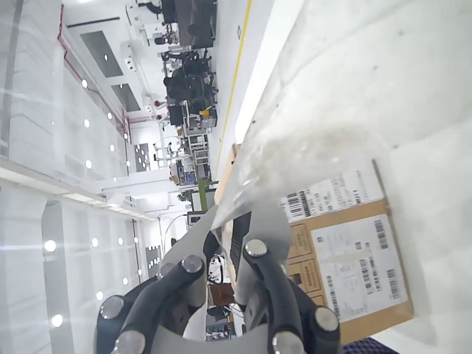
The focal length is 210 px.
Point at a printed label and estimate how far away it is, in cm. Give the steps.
Pixel: (357, 258)
Endpoints: (348, 222), (371, 312)
Span in pixels = sqrt((371 - 348)^2 + (312 - 222)^2) = 93 px
True span: about 9.6 cm
Distance from the camera = focal length * true span / span in pixels = 210 * 9.6 / 93 = 21.7 cm
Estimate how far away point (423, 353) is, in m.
0.196
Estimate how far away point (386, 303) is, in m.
0.202
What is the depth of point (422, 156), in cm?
17.2
